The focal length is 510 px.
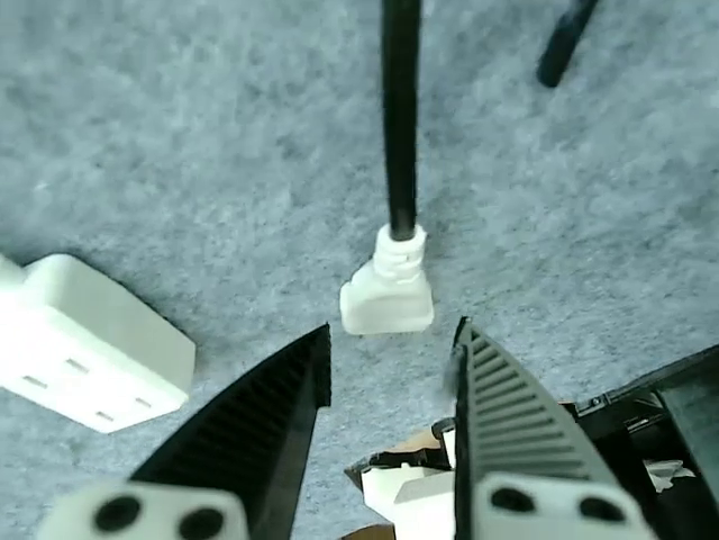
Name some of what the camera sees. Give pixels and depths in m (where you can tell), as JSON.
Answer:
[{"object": "white outlet socket", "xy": [91, 360], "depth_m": 0.113}, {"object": "white two-prong plug", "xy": [388, 298], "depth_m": 0.127}, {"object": "black cord", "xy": [399, 113]}]

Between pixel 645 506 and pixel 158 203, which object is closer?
pixel 158 203

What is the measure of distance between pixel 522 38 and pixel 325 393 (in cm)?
8.8

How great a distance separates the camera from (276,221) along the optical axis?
0.114 metres

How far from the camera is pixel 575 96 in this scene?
0.099m

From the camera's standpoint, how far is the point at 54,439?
186 mm

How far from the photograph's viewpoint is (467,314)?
0.154 metres

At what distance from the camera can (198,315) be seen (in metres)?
0.139

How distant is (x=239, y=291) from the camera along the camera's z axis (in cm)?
13.3

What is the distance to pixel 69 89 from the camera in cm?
8.5

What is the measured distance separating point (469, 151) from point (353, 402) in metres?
0.117

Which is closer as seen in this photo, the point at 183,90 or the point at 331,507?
the point at 183,90

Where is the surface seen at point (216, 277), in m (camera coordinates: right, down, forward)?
(-0.036, 0.002, 0.127)

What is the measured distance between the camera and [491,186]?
4.50 inches

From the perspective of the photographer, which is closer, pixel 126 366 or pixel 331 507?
pixel 126 366

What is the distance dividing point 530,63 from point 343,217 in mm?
49

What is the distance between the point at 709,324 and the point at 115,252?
0.616 ft

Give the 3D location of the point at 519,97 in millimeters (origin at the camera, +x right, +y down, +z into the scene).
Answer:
(31, -33, 97)
